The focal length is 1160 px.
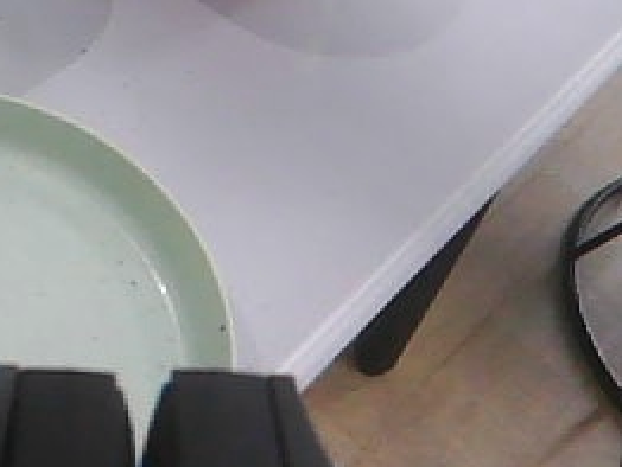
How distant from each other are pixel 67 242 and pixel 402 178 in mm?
134

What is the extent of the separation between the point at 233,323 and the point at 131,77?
11.1 cm

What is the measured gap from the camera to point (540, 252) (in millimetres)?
1491

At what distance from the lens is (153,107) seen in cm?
43.1

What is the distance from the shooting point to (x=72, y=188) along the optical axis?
389 mm

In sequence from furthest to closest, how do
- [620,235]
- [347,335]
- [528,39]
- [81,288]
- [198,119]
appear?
[620,235] > [528,39] > [198,119] > [347,335] > [81,288]

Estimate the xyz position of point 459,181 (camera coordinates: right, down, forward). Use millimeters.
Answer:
(55, -20, 452)

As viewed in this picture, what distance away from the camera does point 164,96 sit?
1.429 ft

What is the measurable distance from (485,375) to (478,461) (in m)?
0.107

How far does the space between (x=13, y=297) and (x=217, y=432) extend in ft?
0.900

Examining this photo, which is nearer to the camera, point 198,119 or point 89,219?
point 89,219

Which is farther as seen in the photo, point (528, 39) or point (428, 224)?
point (528, 39)

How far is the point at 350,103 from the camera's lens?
461 millimetres

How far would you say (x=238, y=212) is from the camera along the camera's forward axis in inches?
16.31

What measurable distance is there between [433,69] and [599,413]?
38.13 inches

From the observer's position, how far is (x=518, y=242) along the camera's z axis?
1493 millimetres

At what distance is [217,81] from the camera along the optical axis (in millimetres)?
448

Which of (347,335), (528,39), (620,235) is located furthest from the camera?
(620,235)

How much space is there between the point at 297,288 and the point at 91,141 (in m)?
0.087

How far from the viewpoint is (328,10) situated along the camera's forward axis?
1.601 feet

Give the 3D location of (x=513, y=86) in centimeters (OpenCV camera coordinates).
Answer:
(8.2, -6.0, 49.1)

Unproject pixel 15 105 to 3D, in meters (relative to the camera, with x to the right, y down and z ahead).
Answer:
(-0.099, -0.043, 0.382)

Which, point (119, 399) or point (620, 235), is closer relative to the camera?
point (119, 399)
